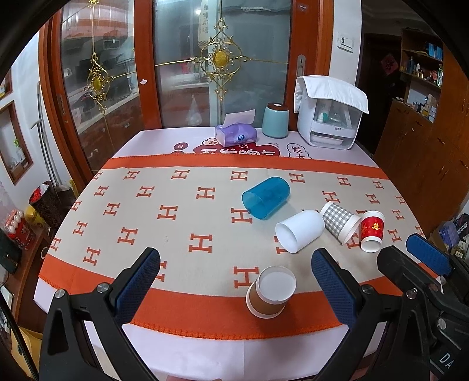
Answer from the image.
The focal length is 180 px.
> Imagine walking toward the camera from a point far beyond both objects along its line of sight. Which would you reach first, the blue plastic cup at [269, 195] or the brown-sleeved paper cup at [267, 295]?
the blue plastic cup
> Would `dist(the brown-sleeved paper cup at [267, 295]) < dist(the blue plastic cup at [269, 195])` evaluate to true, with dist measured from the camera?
yes
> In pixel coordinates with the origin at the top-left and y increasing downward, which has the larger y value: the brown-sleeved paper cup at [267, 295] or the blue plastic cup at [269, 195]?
the brown-sleeved paper cup
